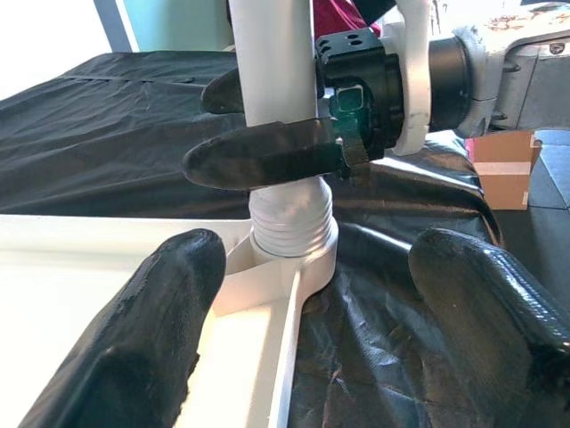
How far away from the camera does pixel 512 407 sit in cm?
6.4

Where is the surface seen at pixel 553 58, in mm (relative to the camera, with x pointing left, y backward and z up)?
(-111, -152, 65)

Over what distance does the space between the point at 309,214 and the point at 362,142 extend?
2.09 inches

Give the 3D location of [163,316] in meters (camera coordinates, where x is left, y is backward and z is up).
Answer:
(0.023, -0.067, -0.019)

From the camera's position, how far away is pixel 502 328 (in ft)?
0.216

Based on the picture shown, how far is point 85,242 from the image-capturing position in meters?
0.249

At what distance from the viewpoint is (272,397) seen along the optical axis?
17.0 cm

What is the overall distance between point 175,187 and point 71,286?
4.82 inches

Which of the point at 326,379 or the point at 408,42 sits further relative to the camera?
the point at 326,379

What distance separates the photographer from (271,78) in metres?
0.162

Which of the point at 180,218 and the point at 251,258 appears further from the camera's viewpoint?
the point at 180,218

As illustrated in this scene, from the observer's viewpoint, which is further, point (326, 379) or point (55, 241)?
point (55, 241)

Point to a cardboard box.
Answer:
(502,168)

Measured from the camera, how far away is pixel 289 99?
0.168 metres

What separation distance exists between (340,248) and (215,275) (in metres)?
0.171

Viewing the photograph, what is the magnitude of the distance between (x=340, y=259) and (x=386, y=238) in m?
0.038

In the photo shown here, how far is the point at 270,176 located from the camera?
0.532 ft

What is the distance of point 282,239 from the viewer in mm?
210
